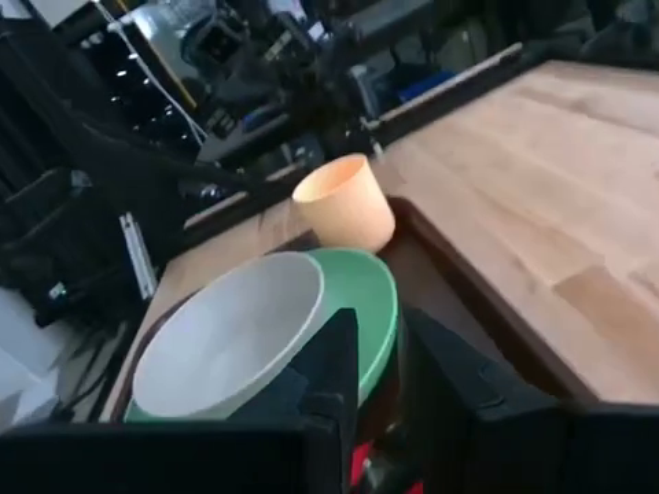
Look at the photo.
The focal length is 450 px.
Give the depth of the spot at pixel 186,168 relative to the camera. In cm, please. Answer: About 75.4 centimeters.
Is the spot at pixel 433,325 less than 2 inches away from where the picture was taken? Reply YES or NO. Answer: NO
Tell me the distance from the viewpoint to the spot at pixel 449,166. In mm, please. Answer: Roughly 571 millimeters.
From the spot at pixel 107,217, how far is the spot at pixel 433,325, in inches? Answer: I'd say 30.9 inches.
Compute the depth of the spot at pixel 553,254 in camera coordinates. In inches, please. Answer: Roughly 14.0 inches from the viewpoint.
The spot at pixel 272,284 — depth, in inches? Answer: The depth is 16.3 inches.
